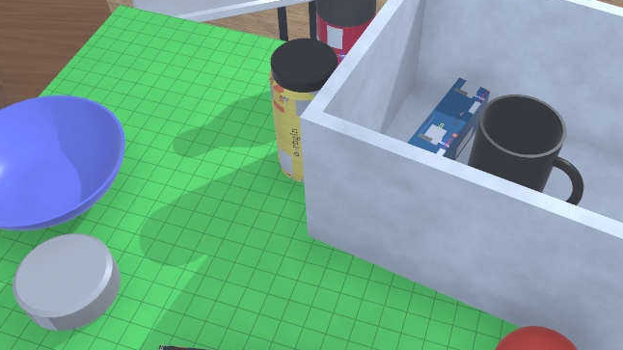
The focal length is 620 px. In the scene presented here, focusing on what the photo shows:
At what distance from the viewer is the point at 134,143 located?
0.707 metres

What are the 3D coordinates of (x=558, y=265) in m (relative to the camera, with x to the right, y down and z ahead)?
(0.188, 0.069, 0.464)

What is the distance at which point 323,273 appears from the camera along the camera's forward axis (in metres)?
0.595

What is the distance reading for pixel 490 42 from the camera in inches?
25.62

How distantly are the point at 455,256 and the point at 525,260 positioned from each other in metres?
0.062

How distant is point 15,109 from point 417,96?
17.32 inches

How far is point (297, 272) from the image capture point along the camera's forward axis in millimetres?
597

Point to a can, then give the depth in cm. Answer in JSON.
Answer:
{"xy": [67, 282], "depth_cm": 56.0}

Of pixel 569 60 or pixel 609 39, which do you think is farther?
pixel 569 60

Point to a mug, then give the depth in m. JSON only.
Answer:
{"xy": [523, 135], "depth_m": 0.624}

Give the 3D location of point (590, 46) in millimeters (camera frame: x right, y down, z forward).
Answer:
(273, -126, 595)

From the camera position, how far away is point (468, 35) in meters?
0.658

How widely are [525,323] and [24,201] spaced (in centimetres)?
50.5

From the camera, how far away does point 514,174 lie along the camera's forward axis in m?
0.562

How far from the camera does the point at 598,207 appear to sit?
2.058 ft

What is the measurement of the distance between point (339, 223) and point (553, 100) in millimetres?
281

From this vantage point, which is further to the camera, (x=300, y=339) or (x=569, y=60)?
(x=569, y=60)

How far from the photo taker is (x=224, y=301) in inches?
22.89

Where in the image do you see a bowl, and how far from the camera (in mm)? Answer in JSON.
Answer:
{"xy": [36, 163], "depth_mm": 687}
